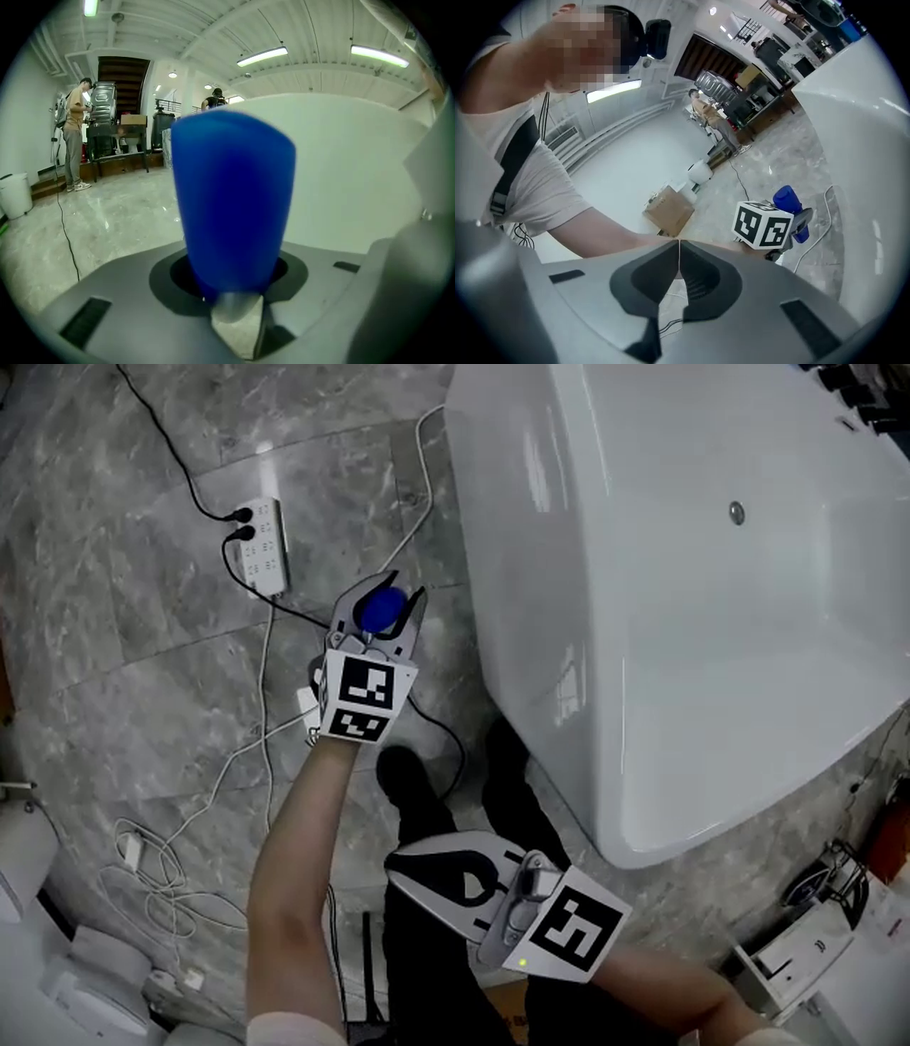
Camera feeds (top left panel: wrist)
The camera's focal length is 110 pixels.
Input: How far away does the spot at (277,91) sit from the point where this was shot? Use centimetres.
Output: It's about 319.9 centimetres away.
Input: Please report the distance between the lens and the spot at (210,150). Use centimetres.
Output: It's roughly 7.9 centimetres from the lens.
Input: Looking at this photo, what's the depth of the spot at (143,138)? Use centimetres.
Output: Around 152.7 centimetres.
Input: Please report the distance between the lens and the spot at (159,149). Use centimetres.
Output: Around 236.0 centimetres.
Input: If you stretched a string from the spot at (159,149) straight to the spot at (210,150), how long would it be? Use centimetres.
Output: About 293.8 centimetres.
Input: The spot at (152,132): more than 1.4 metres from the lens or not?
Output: yes
